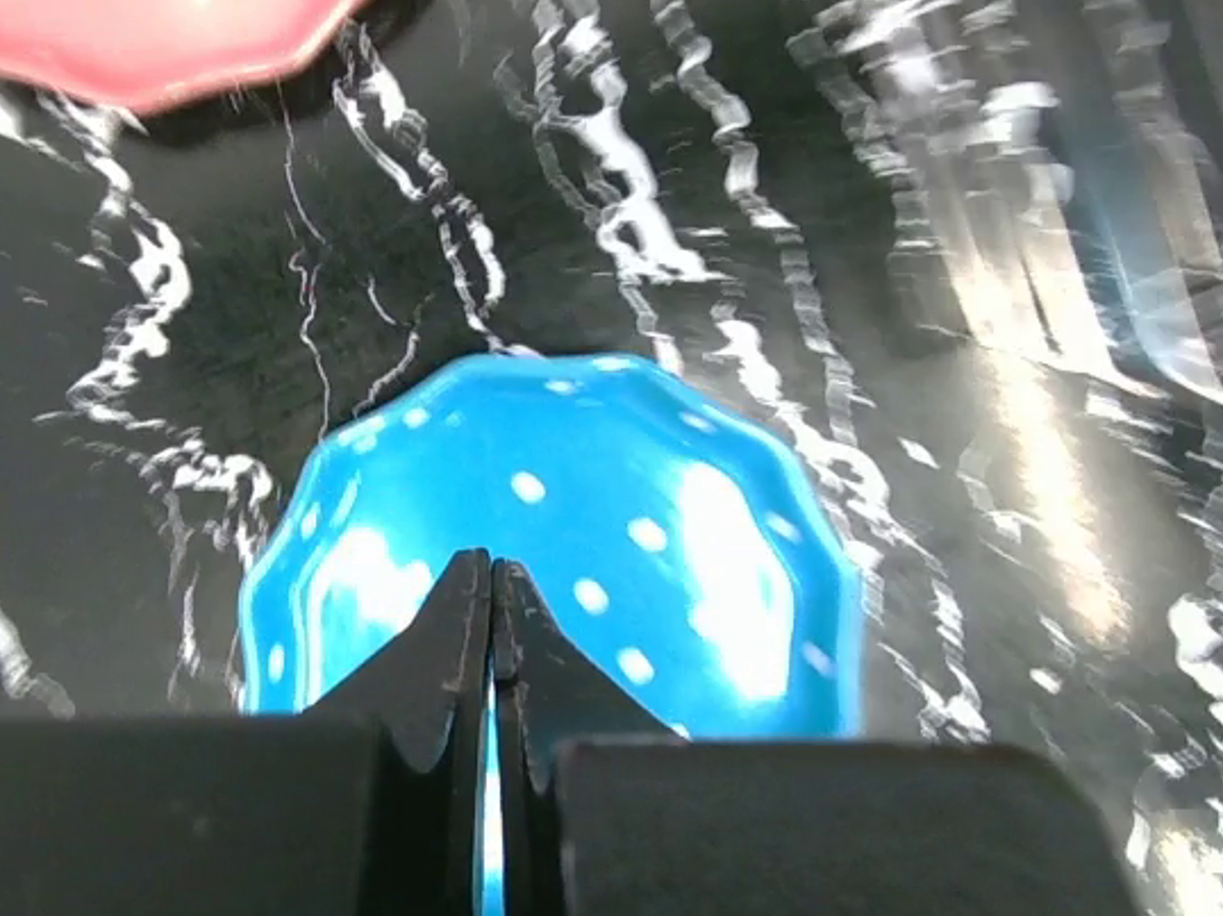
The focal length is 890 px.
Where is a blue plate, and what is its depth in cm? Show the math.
Pixel: (676, 544)
Edge pixels: (280, 524), (845, 556)
Span in pixels = sqrt((845 - 280)^2 + (556 - 524)^2) = 566 px
Real span ≈ 18.4 cm
Distance from the camera = focal length * real span / span in pixels = 890 * 18.4 / 566 = 28.9 cm
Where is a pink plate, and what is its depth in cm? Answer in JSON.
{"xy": [142, 10], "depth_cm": 26.8}
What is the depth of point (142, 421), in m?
0.289
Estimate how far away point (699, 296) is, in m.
0.293
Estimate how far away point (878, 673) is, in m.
0.308
